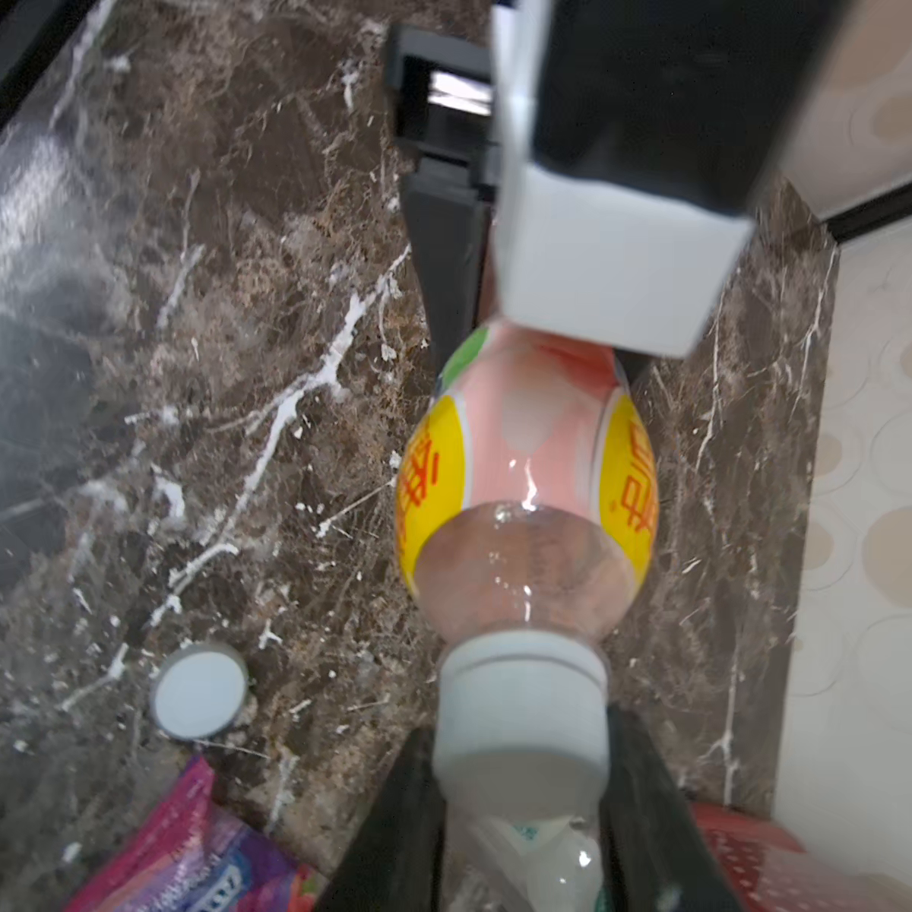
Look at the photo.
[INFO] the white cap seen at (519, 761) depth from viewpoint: 8.1 cm
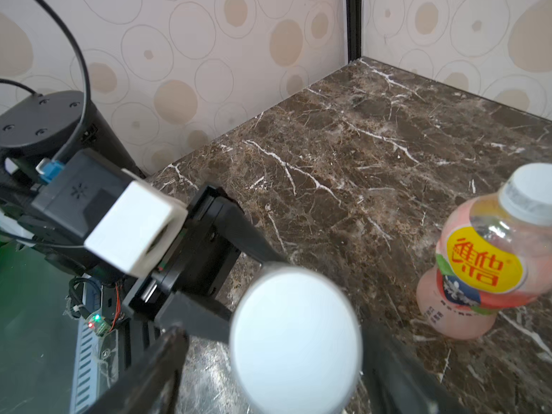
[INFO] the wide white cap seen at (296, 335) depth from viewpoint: 6.7 cm
